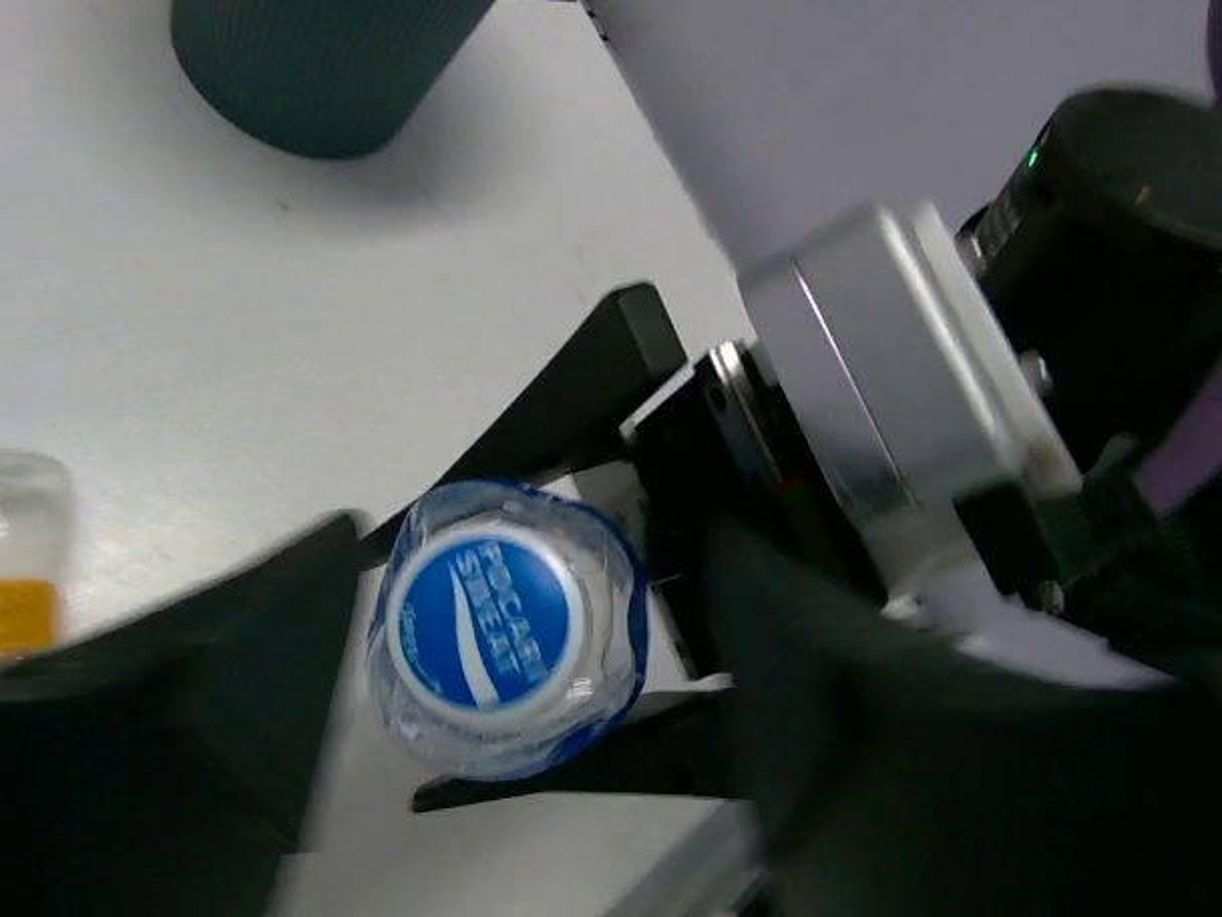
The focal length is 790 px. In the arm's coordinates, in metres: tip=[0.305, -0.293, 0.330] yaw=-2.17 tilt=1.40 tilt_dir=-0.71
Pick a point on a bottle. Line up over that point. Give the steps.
Bottle: at (505, 664)
Spot straight below the gripper: (509, 545)
Offset right in the picture ~ 0.002 m
Offset up in the picture ~ -0.023 m
Picture right, in the arm's axes = (cos(yaw), sin(yaw)) = (cos(-2.17), sin(-2.17)) = (-0.564, -0.826)
Picture up, in the arm's axes = (-sin(yaw), cos(yaw)) = (0.826, -0.564)
Move = offset right * picture right + offset up * picture up = 0.002 * (-0.564, -0.826) + (-0.023) * (0.826, -0.564) = (-0.020, 0.011) m
New position = tip + move = (0.305, -0.293) + (-0.020, 0.011) = (0.285, -0.282) m
Distance to move = sqrt((-0.020)**2 + 0.011**2) = 0.023 m
Lined up before the move (within 0.02 m)? 0.023 >= 0.02, so no
